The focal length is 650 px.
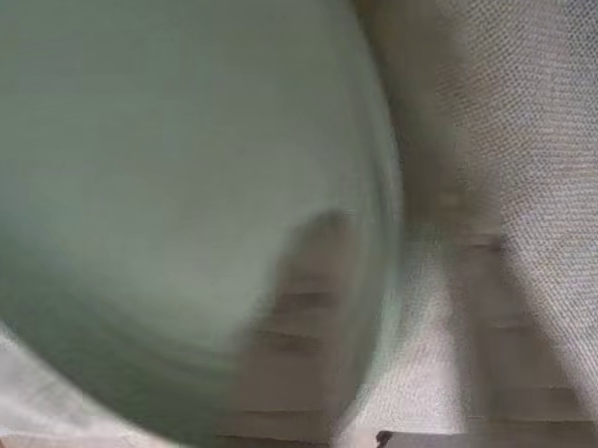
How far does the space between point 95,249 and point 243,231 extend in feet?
0.186

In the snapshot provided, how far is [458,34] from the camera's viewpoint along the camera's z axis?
12.7cm

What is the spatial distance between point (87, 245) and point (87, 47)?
0.062m

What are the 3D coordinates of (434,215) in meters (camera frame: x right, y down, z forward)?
(0.030, -0.002, 0.138)

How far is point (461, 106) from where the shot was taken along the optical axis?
0.134 metres

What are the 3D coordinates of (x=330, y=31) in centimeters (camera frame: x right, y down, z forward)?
(0.7, -3.8, 13.1)

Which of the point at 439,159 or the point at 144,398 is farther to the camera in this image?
the point at 144,398

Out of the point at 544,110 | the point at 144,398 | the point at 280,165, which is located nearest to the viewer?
the point at 544,110

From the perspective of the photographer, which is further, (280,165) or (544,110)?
(280,165)

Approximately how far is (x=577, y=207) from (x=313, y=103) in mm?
60

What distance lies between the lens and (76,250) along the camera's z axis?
205 mm

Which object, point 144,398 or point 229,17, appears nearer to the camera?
point 229,17

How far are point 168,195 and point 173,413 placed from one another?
0.221 feet

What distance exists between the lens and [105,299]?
0.206m

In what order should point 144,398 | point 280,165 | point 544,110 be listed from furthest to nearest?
point 144,398 → point 280,165 → point 544,110

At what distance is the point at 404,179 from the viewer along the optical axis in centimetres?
13.9

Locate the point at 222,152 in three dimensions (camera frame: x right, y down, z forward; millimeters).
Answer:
(-18, -18, 164)

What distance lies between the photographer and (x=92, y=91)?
17.8 centimetres

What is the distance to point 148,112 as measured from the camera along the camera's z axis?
171mm

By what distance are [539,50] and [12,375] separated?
0.250 meters

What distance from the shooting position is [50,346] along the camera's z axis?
0.209 meters

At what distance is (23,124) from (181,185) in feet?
0.178

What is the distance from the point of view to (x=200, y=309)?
0.631 ft
